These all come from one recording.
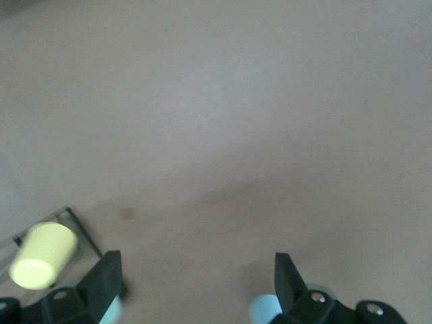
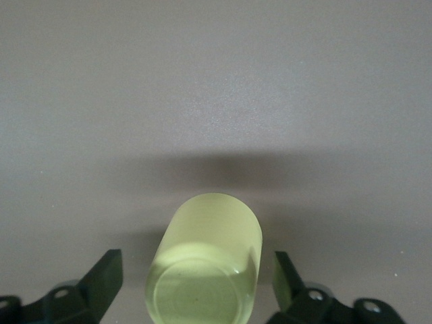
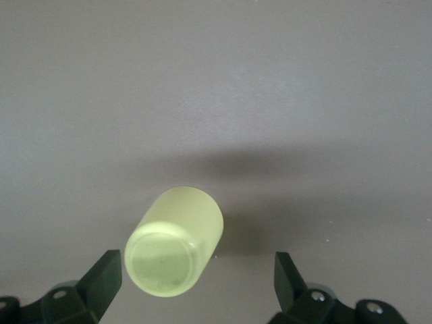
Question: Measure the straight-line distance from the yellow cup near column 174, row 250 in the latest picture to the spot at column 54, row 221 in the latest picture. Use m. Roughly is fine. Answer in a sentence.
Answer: Measured point to point, the yellow cup near column 174, row 250 in the latest picture and the spot at column 54, row 221 in the latest picture are 0.17 m apart.

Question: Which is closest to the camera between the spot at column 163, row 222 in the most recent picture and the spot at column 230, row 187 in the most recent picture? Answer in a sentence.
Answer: Checking the spot at column 163, row 222 in the most recent picture against the spot at column 230, row 187 in the most recent picture, the one with less depth is the spot at column 163, row 222 in the most recent picture.

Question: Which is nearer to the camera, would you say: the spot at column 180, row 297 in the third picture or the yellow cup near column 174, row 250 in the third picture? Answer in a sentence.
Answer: In the depth comparison of the spot at column 180, row 297 in the third picture and the yellow cup near column 174, row 250 in the third picture, the closer one is the yellow cup near column 174, row 250 in the third picture.

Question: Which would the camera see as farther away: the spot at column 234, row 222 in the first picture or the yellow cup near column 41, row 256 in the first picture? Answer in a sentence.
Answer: Looking at the spot at column 234, row 222 in the first picture and the yellow cup near column 41, row 256 in the first picture, the one further back is the spot at column 234, row 222 in the first picture.

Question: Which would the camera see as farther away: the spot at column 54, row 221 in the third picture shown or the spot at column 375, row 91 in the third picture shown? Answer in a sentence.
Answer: Of the spot at column 54, row 221 in the third picture shown and the spot at column 375, row 91 in the third picture shown, the camera is farther from the spot at column 54, row 221 in the third picture shown.

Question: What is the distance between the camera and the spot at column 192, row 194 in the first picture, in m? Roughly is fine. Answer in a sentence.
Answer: The range from the camera to the spot at column 192, row 194 in the first picture is 0.53 m.

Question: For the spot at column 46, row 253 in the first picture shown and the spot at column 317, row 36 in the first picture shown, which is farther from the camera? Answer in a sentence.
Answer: In terms of distance to the camera, between the spot at column 46, row 253 in the first picture shown and the spot at column 317, row 36 in the first picture shown the larger belongs to the spot at column 317, row 36 in the first picture shown.

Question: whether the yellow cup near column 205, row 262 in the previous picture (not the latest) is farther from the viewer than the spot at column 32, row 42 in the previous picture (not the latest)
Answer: No.

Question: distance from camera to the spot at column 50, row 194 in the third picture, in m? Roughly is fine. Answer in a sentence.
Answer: The image puts the spot at column 50, row 194 in the third picture at a depth of 0.27 m.

